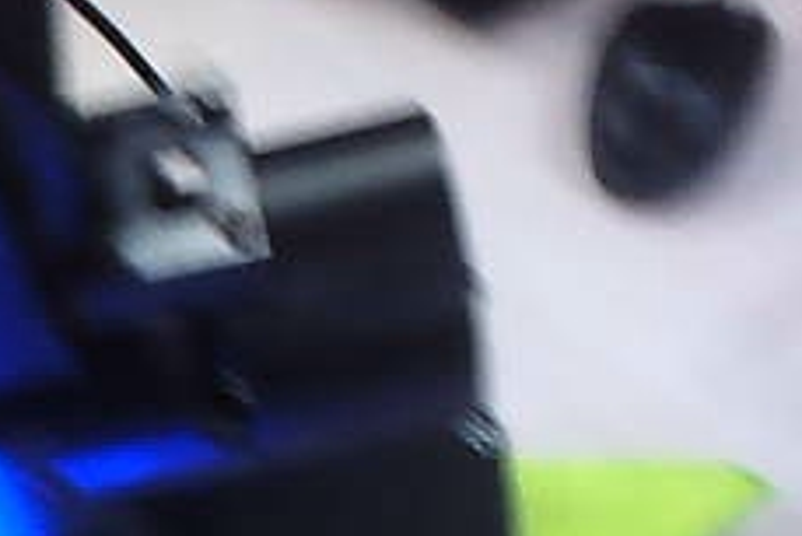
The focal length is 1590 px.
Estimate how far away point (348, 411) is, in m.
0.276
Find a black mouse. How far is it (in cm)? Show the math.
Location: (684, 71)
Opposite edges: (595, 73), (745, 122)
Size in the image = √((745 − 595)² + (122 − 73)²) = 158 px
Real size ≈ 5.4 cm
Distance = focal length × real size ÷ size in the image = 1590 × 5.4 ÷ 158 = 54.3 cm
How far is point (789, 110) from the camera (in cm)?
59.2
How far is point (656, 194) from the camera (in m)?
0.560
